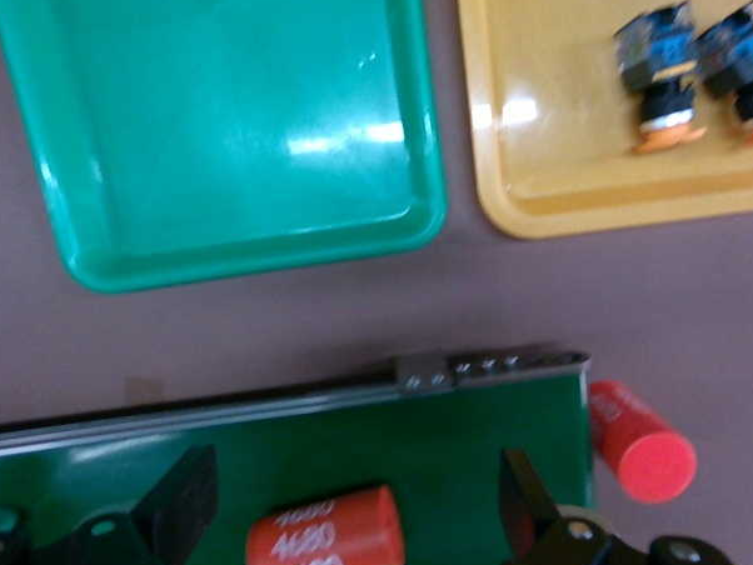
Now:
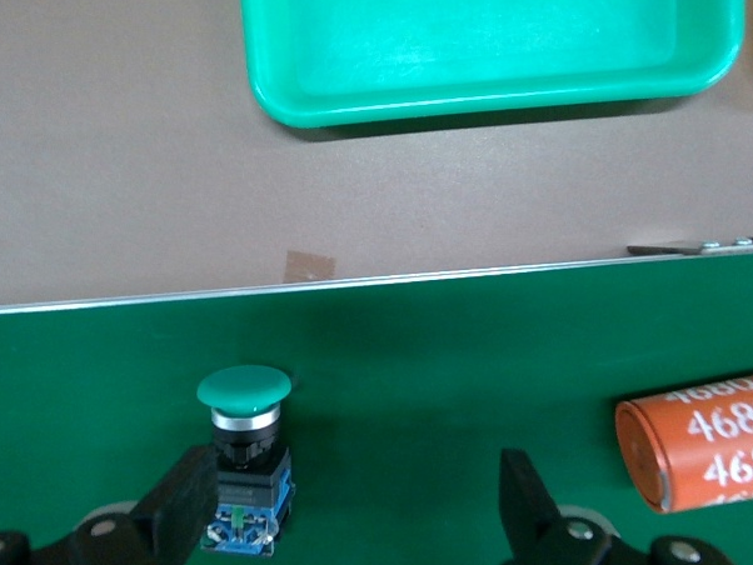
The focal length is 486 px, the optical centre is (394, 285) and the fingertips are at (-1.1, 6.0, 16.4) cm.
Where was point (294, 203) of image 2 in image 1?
[123, 340]
